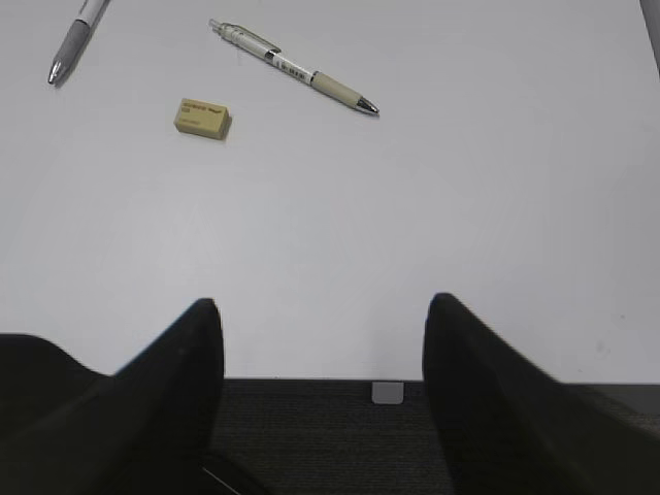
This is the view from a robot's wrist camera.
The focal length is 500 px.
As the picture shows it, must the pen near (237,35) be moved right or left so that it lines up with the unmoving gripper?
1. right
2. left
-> 1.
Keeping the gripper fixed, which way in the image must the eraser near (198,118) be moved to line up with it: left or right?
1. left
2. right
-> 2.
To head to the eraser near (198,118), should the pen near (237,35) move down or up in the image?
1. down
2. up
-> 1.
